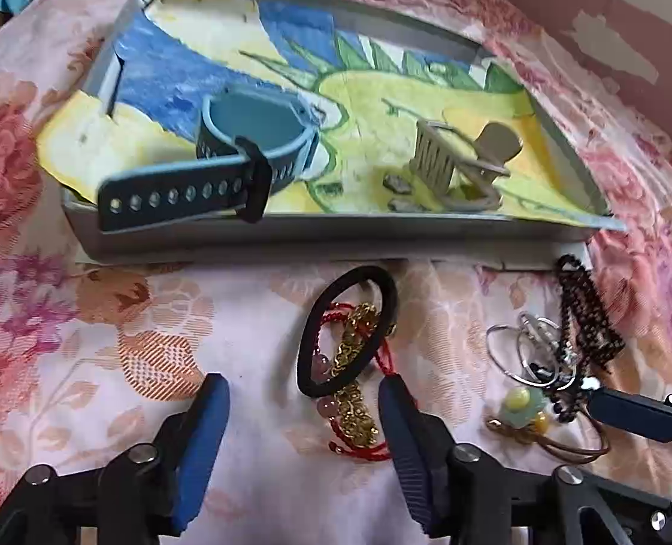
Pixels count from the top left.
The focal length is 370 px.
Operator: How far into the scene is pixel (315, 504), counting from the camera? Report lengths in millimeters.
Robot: Depth: 106 mm.
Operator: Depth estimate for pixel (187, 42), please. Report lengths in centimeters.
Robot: About 22.0 cm from the camera.
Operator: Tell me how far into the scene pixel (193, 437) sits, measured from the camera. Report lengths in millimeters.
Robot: That's 79 mm.
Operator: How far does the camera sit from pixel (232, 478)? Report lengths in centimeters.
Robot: It's about 10.6 cm away.
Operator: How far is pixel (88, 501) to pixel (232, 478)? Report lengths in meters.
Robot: They're about 0.058 m apart.
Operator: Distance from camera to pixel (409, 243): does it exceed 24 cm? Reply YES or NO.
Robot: NO.
